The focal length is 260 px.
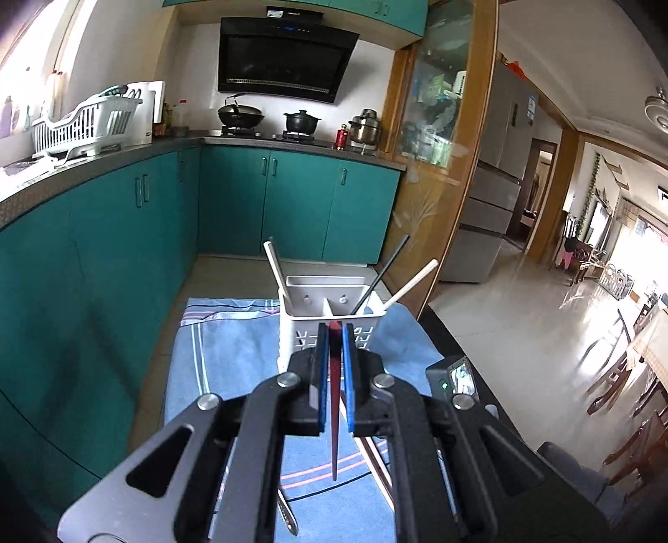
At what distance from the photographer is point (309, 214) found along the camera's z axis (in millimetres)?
1603

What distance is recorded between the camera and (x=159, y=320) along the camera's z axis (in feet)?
2.925

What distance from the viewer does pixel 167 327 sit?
96.7 centimetres

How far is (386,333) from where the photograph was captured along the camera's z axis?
21.22 inches

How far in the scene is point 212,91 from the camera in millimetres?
1422

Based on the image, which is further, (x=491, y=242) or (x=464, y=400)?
(x=491, y=242)

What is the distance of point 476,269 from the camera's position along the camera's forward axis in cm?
190.6

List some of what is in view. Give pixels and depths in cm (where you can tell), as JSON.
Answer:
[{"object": "dark red chopstick", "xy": [335, 401]}, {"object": "white utensil holder", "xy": [304, 323], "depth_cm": 31.7}]

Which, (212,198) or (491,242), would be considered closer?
(212,198)

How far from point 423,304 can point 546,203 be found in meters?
3.597

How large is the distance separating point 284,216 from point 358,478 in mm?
1485

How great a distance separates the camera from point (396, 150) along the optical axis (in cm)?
171.7

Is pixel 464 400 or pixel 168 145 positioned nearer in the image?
pixel 464 400

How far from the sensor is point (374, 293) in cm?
39.3

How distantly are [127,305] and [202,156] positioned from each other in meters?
1.007

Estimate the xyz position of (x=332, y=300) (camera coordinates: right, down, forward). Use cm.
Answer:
(-0.3, 5.6, 39.9)

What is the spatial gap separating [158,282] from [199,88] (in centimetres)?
150.2

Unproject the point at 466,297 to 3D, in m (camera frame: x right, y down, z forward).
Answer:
(1.040, 0.250, 1.805)
